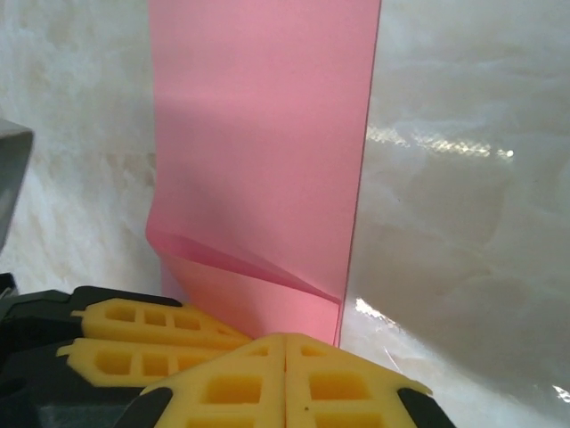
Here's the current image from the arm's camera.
With respect to the gripper tips, the lateral displacement of the pink paper at (262, 80) is 0.8 centimeters left.
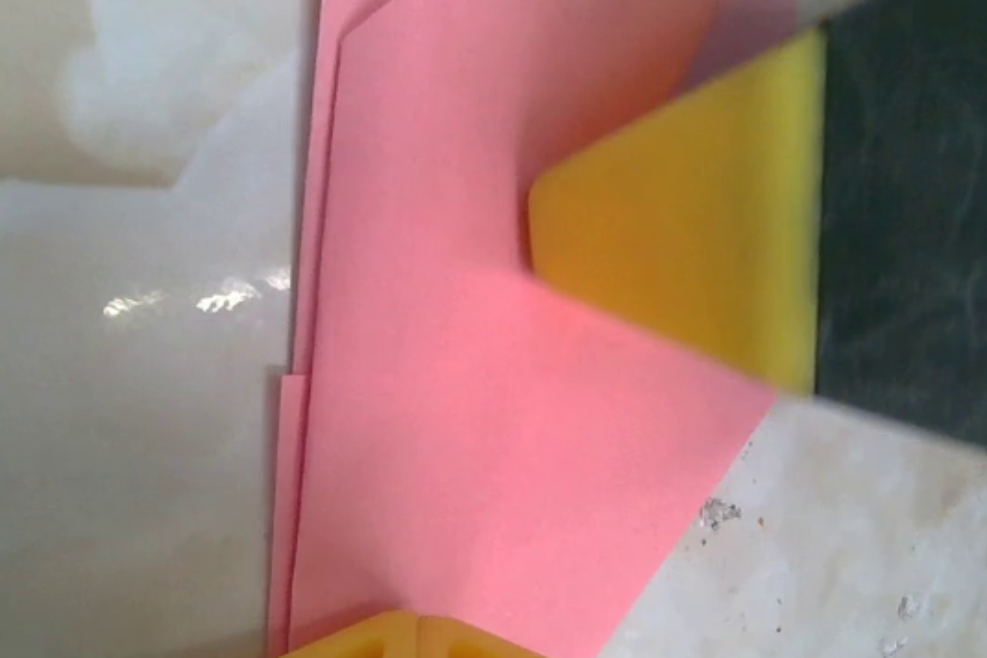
With respect to the gripper tips, the lateral displacement of the pink paper at (516, 451) is 1.4 centimeters right.
